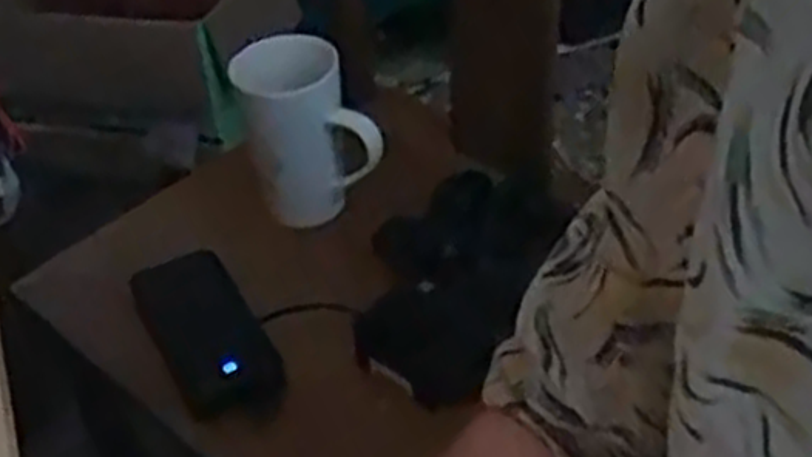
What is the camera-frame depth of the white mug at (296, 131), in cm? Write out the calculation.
Opposite edges: (269, 36), (334, 218)
True span parallel to the image plane ≈ 16.2 cm
Span in the image = sqrt((334 - 269)^2 + (218 - 36)^2) = 193 px
Focal length ≈ 1130 px
Depth = focal length * true span / span in the image = 1130 * 16.2 / 193 = 94.8 cm
